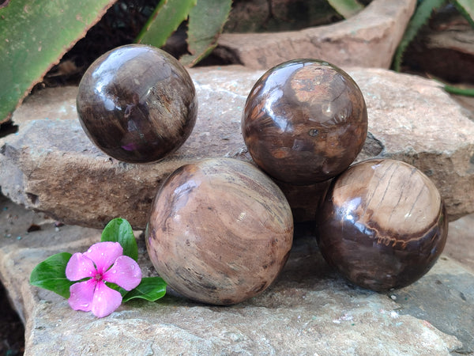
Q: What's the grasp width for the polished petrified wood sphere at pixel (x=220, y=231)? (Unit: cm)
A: Roughly 7.3cm.
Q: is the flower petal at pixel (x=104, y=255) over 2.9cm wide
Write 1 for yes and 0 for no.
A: 0
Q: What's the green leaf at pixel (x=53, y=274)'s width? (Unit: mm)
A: Roughly 19mm.
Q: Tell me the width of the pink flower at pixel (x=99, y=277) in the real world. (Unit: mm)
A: Roughly 40mm.
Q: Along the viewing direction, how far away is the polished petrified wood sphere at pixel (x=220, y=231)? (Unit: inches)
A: Roughly 13.5in.
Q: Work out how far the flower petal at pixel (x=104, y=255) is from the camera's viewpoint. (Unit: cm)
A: Roughly 36.5cm.
